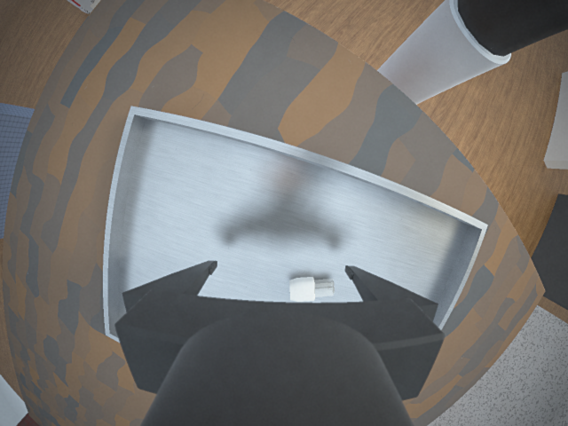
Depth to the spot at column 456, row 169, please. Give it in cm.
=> 17.4
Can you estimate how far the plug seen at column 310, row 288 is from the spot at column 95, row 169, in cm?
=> 21.2
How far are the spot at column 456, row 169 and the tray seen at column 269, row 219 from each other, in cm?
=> 16.7
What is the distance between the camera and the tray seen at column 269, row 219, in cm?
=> 17.8
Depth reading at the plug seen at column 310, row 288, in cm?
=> 17.2
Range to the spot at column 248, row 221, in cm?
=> 17.8
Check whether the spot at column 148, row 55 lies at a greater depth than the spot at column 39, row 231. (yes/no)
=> no
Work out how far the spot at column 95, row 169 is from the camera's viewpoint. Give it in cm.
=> 17.3
